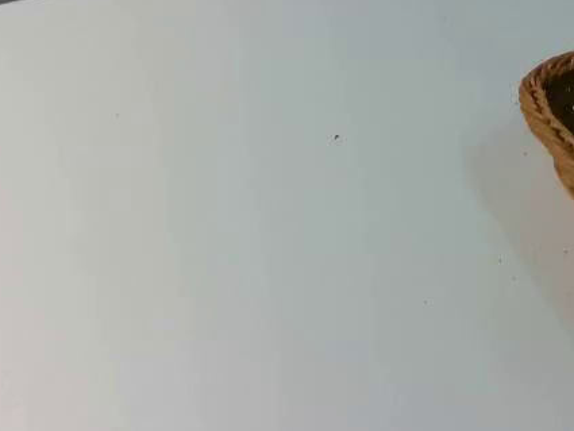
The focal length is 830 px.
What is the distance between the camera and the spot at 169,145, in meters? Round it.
0.60 meters
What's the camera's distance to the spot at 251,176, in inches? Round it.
22 inches
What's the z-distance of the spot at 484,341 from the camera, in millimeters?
449 millimeters
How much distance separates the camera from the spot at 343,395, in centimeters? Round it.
44 centimeters
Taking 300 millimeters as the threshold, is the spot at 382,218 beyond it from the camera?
Yes
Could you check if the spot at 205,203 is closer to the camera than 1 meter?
Yes
